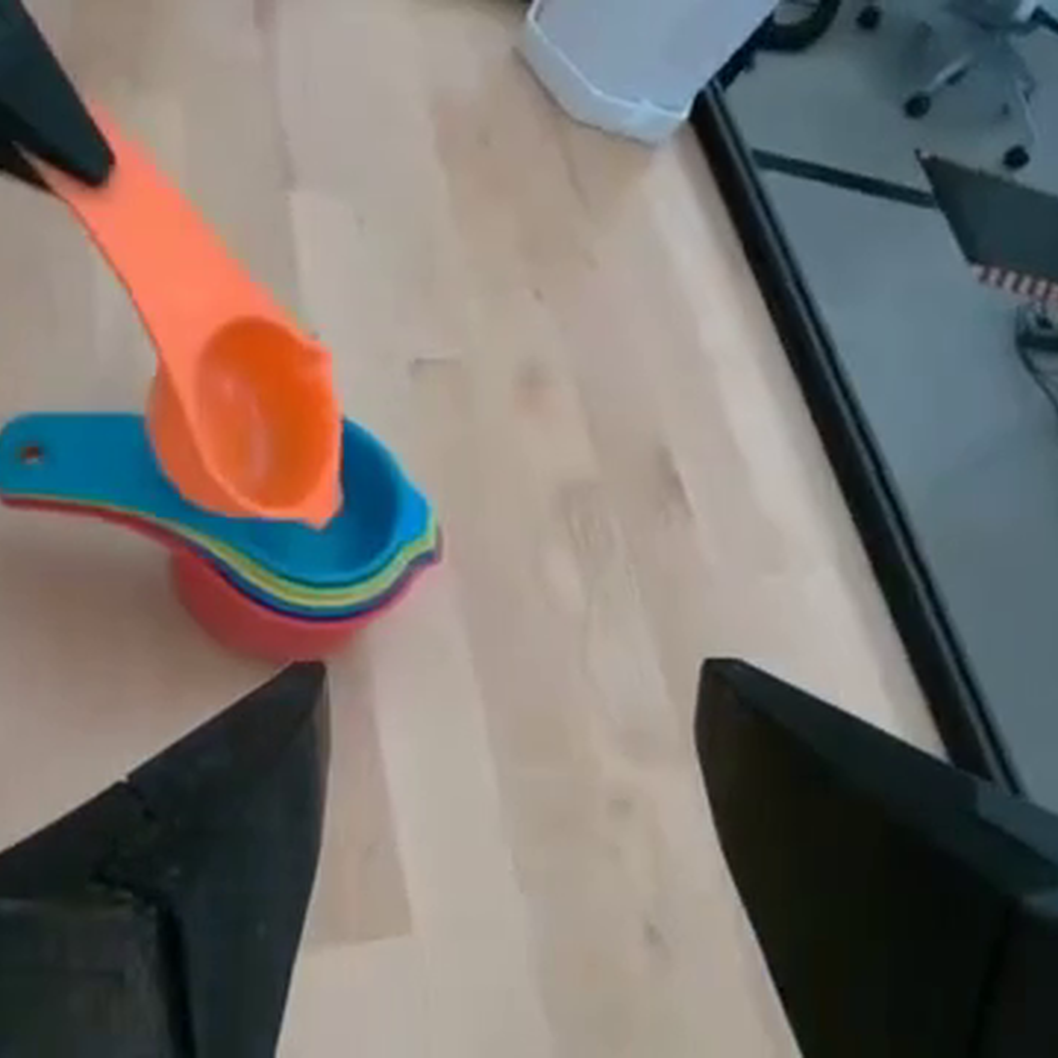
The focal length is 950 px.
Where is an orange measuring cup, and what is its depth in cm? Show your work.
Position in the image: (242, 401)
Edges: (136, 146), (288, 519)
Size in pixels = √((288 - 136)² + (519 - 146)²) = 403 px
Actual size ≈ 10.9 cm
Distance = focal length · actual size / size in pixels = 950 · 10.9 / 403 = 25.7 cm
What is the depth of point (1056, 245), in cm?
284.0
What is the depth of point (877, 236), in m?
2.498
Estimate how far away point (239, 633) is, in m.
0.334
